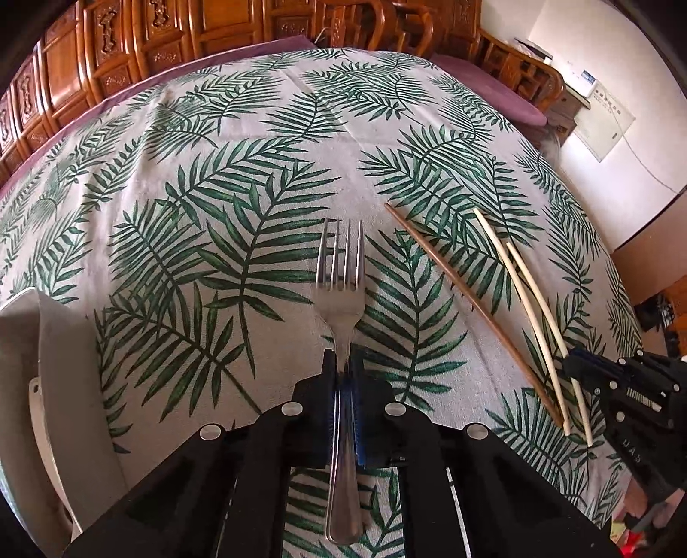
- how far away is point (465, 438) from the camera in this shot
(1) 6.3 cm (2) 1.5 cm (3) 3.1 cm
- (1)
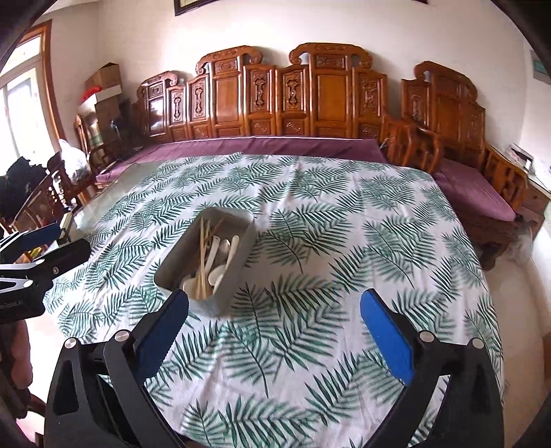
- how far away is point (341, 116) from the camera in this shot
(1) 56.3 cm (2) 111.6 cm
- (2)
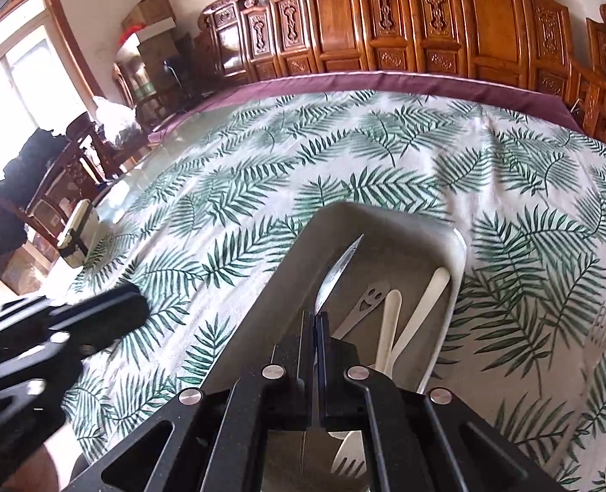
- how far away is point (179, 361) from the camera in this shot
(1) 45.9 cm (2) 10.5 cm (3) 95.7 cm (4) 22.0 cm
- (4)
